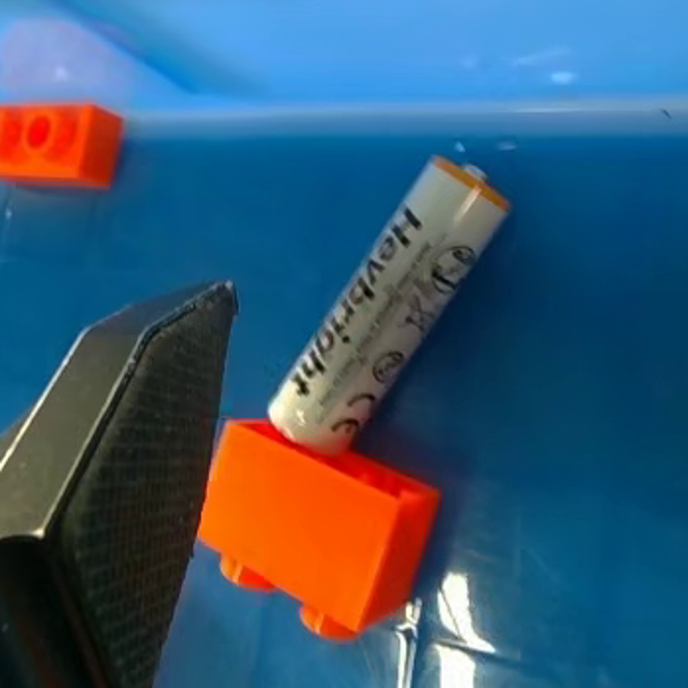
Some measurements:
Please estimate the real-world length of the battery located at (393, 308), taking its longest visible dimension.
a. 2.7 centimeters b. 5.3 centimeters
b
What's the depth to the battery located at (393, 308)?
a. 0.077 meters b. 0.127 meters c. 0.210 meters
b
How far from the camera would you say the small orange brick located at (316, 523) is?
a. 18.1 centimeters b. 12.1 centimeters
b
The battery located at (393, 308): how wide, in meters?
0.015 meters
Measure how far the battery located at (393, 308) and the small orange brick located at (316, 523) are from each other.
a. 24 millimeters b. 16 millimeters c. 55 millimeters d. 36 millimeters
d
